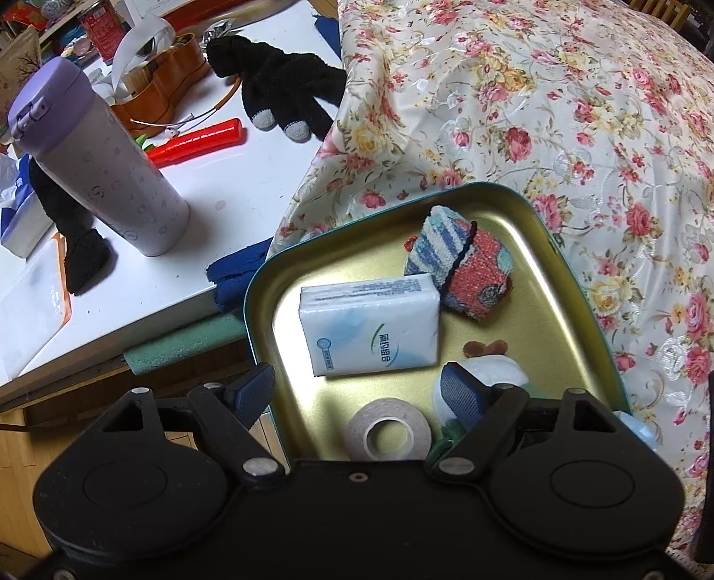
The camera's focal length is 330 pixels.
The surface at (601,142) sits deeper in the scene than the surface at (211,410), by 9 centimetres.
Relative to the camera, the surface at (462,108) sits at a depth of 23 centimetres.
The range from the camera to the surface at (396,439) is 17 centimetres.
